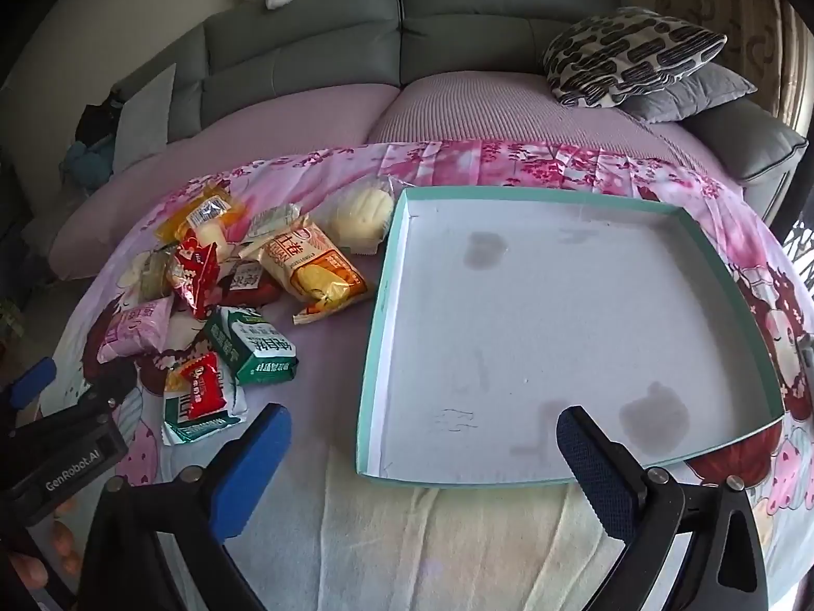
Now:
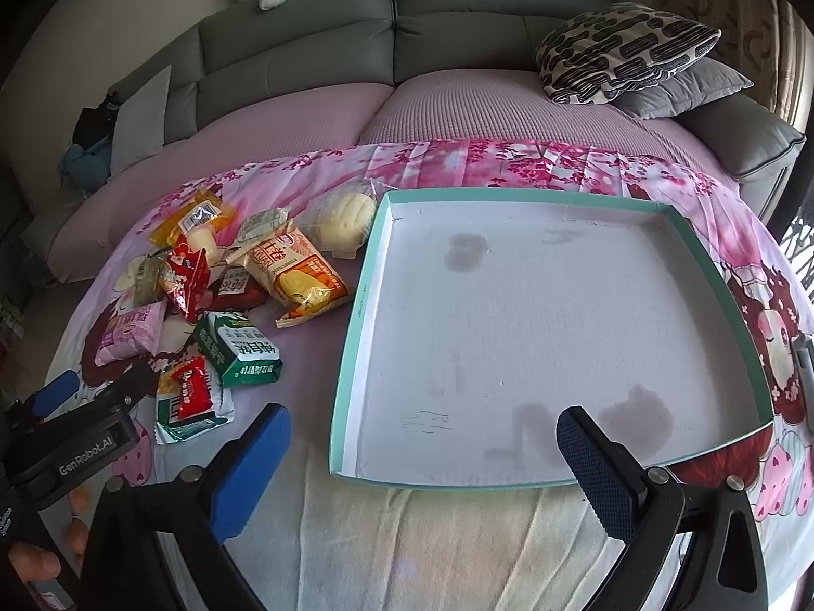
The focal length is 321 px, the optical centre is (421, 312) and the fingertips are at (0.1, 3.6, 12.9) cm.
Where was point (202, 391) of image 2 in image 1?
[215, 389]
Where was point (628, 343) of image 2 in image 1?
[644, 341]
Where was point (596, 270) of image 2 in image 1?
[611, 270]
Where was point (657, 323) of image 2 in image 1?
[671, 321]
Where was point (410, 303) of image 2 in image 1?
[430, 300]
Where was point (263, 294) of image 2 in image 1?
[278, 290]
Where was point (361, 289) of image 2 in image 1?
[383, 284]
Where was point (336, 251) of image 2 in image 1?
[354, 246]
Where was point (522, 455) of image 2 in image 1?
[547, 452]
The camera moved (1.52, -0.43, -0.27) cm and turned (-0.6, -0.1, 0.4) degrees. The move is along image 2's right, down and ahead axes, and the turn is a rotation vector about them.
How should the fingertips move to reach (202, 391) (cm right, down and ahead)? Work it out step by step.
Match in image 1: (215, 389)
Lens distortion: too large to triangulate
Depth ≈ 16.6 cm
Right of the camera ≈ -14.0 cm
Down from the camera ≈ 5.0 cm
Offset = (right, down, depth) - fingertips = (-14.0, 5.0, 16.6) - (0.1, 3.6, 12.9) = (-14.1, 1.4, 3.7) cm
Between the fingers? no
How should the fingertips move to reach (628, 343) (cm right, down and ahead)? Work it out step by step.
Match in image 1: (644, 341)
Lens distortion: too large to triangulate
Depth ≈ 19.1 cm
Right of the camera ≈ 14.5 cm
Down from the camera ≈ 2.2 cm
Offset = (right, down, depth) - fingertips = (14.5, 2.2, 19.1) - (0.1, 3.6, 12.9) = (14.4, -1.4, 6.2) cm
Between the fingers? no
